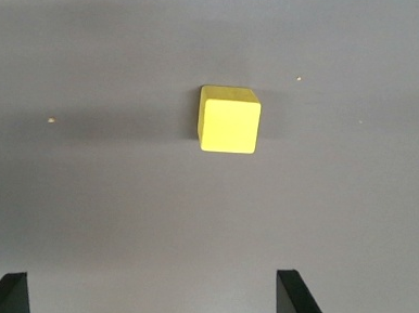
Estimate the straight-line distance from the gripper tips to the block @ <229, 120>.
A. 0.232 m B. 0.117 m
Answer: A
